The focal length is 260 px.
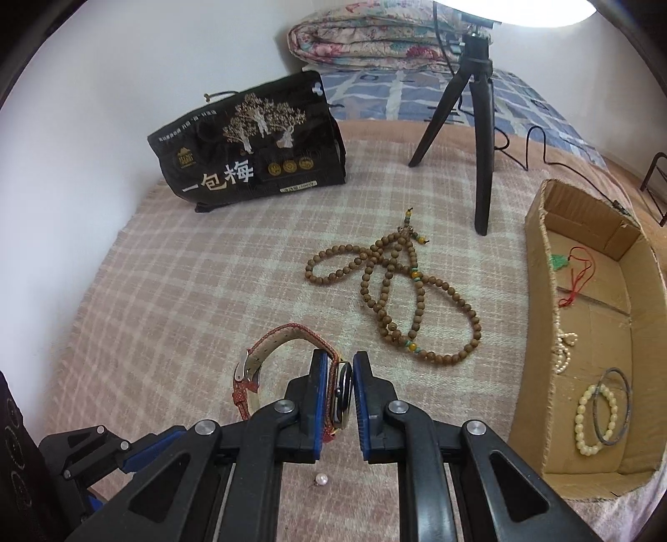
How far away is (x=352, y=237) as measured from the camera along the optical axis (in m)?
0.250

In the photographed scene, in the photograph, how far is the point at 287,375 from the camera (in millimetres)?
192

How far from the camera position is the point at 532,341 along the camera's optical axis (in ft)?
0.479

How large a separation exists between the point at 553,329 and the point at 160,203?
22.28 inches

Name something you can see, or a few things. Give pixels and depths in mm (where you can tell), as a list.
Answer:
- open cardboard box [538,300]: 149 mm
- red-cord pendant [558,262]
- black snack bag [250,150]: 259 mm
- red-strap watch [275,346]
- tripod [480,125]: 174 mm
- wooden bead necklace [396,292]

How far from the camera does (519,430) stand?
0.118 m

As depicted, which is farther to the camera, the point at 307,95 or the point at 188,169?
the point at 188,169

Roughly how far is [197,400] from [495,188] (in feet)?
1.317

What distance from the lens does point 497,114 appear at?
0.407 metres

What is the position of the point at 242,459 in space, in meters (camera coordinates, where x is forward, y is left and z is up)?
(0.052, 0.024, -0.043)

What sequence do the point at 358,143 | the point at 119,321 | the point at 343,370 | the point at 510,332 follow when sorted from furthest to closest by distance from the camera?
1. the point at 358,143
2. the point at 119,321
3. the point at 510,332
4. the point at 343,370

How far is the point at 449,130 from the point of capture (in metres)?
0.336

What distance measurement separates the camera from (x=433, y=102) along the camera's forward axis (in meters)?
0.459

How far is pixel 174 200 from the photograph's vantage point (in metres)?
0.372

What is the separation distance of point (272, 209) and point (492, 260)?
0.825ft

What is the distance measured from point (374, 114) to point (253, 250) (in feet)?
1.291

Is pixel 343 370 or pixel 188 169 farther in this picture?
pixel 188 169

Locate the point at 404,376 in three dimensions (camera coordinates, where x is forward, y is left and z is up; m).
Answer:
(0.175, -0.050, -0.063)
